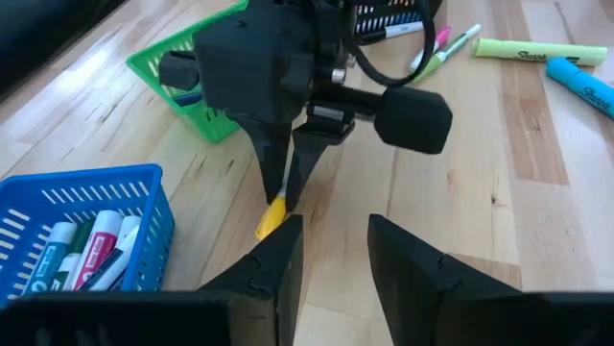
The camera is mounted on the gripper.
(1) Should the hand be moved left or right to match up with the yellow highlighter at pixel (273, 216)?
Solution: For the yellow highlighter at pixel (273, 216), it's left.
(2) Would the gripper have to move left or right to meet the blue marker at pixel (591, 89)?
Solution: That's right.
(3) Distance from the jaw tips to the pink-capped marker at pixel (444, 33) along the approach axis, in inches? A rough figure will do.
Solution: 11in from the fingertips.
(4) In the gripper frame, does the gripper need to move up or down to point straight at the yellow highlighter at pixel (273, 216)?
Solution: It's down.
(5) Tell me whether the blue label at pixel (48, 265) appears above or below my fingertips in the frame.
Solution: In the frame, the blue label at pixel (48, 265) is below the fingertips.
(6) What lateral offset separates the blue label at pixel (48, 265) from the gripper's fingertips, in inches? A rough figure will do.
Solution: Maybe 7in left.
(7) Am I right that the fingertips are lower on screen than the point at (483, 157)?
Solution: Yes.
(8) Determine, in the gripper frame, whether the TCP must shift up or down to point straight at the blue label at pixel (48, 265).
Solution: Move down.
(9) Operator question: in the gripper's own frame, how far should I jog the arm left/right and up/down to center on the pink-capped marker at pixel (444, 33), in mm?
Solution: Move the gripper 141mm right and 88mm up.
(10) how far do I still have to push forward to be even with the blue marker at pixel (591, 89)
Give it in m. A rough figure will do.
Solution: The blue marker at pixel (591, 89) is 0.19m ahead.
